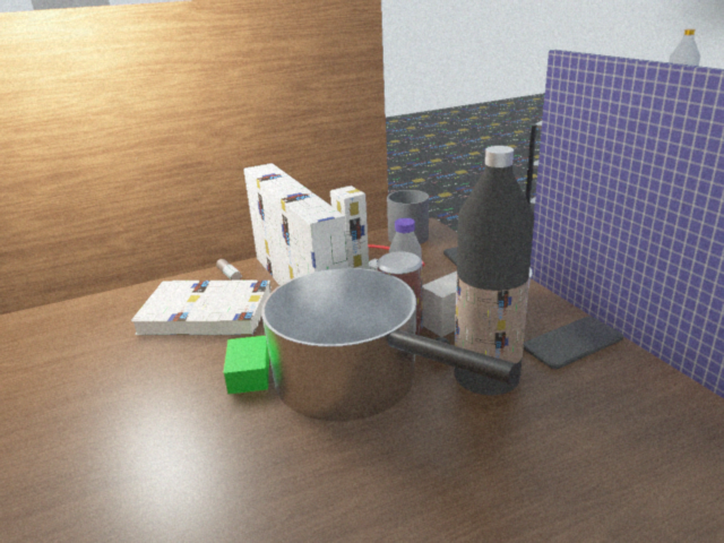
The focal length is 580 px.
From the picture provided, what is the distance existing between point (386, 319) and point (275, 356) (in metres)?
0.195

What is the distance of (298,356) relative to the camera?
27.17 inches

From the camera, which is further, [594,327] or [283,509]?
[594,327]

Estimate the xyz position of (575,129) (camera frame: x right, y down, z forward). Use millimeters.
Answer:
(460, -306, 1253)

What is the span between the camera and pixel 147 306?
0.957 m

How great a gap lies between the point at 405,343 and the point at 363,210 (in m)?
0.306

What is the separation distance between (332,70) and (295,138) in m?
0.175

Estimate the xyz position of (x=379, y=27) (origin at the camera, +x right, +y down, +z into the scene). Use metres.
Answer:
(0.040, -0.563, 1.341)

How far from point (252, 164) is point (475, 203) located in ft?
2.632

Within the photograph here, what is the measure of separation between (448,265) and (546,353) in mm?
320

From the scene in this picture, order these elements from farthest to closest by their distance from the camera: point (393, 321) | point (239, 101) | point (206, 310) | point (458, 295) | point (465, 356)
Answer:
point (239, 101) > point (206, 310) > point (393, 321) > point (458, 295) > point (465, 356)

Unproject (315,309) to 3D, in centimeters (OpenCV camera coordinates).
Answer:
(-7.0, 5.6, 86.0)

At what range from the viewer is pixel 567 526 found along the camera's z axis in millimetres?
571

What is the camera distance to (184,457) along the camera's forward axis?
2.234 ft

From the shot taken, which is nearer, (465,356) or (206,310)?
(465,356)

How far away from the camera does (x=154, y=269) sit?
1.349 m

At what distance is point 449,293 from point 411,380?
0.507 feet

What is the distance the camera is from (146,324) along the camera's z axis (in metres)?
0.920

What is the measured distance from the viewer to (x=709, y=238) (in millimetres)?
1020

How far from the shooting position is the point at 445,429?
2.299ft

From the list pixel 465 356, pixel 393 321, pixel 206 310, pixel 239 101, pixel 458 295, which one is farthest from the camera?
pixel 239 101

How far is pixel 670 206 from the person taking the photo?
1.079m
